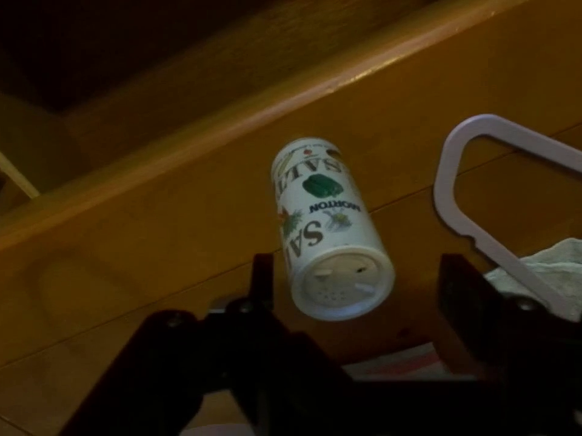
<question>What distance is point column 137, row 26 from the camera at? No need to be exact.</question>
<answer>approximately 43 centimeters</answer>
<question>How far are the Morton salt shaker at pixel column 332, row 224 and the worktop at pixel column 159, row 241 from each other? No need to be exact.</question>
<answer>approximately 13 centimeters</answer>
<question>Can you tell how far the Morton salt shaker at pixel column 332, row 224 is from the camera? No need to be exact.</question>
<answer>approximately 17 centimeters</answer>
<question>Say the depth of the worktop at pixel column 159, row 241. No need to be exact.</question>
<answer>approximately 26 centimeters</answer>
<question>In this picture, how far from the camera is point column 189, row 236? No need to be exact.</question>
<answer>approximately 26 centimeters</answer>
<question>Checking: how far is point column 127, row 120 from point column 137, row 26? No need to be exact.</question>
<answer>approximately 10 centimeters</answer>
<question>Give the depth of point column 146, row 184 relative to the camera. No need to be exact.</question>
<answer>approximately 24 centimeters</answer>
